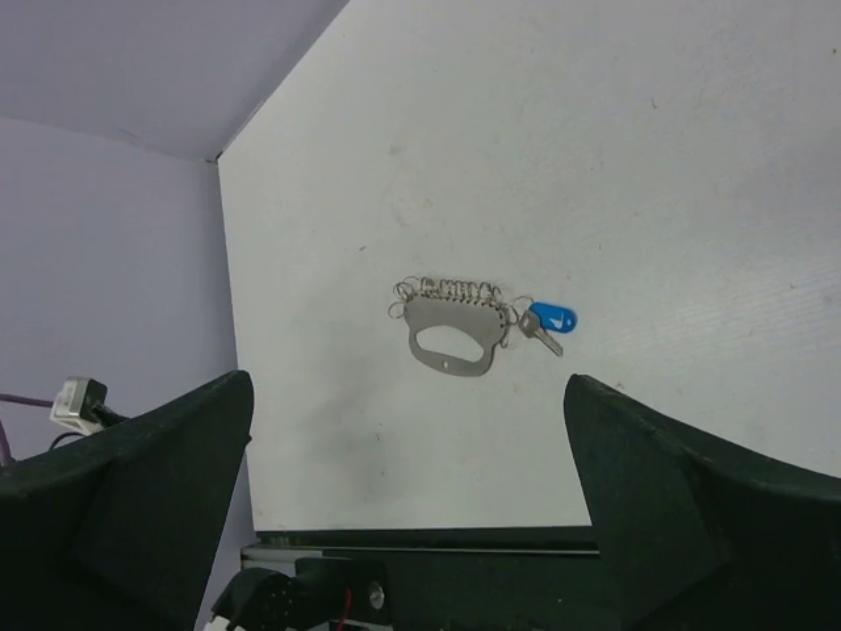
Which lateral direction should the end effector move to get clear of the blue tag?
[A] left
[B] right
[A]
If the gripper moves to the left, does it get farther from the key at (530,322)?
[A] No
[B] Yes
[B]
